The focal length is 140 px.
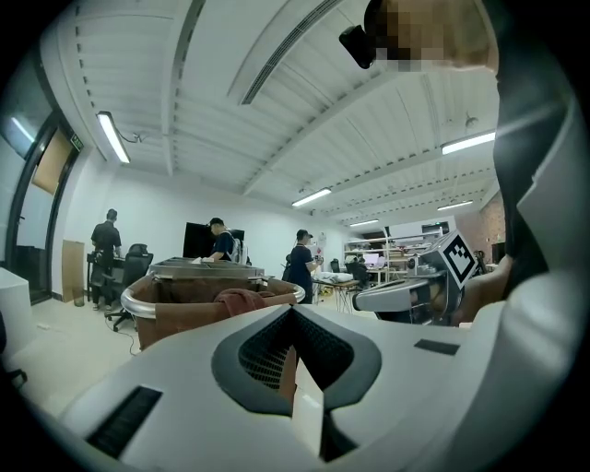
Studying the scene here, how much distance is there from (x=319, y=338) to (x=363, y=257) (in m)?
5.14

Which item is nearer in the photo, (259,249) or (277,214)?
(259,249)

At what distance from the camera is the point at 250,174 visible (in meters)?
2.98

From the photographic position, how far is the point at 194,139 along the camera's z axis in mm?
1750

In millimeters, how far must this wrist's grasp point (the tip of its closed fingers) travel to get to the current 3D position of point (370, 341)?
66

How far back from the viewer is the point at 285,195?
160.00 inches

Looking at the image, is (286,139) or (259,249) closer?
(286,139)

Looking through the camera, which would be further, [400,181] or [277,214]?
[277,214]

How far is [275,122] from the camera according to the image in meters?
1.67

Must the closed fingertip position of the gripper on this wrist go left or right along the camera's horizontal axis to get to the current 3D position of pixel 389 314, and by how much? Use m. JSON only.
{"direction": "right", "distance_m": 0.120}

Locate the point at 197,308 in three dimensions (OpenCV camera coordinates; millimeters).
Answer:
(-162, 122, 190)

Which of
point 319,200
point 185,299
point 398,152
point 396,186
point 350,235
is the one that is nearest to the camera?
point 185,299

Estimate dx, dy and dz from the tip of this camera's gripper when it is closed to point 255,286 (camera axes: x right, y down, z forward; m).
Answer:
(-0.167, 0.156, 0.438)

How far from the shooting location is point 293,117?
1.61 meters

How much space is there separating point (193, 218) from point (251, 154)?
187.8 cm

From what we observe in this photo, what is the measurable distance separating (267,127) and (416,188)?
3.90 m

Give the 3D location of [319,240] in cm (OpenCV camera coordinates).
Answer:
(84.3, 14.3, 460.1)

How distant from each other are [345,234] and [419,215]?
2829mm

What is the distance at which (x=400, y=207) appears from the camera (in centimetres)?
422.5

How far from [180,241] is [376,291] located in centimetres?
340.7

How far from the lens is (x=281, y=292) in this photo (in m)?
0.46

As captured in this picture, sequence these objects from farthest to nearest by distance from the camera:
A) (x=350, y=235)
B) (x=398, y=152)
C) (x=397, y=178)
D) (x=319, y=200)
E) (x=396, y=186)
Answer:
(x=350, y=235), (x=319, y=200), (x=396, y=186), (x=397, y=178), (x=398, y=152)

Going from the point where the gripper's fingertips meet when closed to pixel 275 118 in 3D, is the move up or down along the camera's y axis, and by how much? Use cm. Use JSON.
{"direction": "up", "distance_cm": 170.5}

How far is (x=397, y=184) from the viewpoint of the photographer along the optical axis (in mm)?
2958

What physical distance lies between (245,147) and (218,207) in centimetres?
166.2

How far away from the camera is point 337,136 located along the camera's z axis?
188.2 centimetres

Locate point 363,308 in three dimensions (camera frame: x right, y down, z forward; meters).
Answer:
(0.089, 0.093, 0.155)
